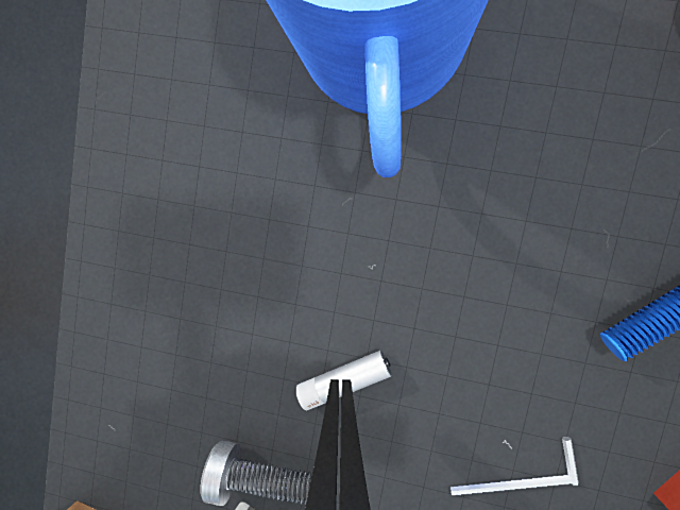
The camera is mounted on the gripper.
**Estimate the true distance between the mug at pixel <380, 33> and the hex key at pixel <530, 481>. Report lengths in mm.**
About 224 millimetres.

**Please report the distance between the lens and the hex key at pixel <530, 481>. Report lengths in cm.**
About 20.9 centimetres.

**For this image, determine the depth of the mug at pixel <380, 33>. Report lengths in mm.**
About 112 millimetres.

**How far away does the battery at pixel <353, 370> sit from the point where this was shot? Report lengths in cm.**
About 20.6 centimetres.

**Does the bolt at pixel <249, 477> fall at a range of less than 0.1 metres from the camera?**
No.

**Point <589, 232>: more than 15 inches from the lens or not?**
No.

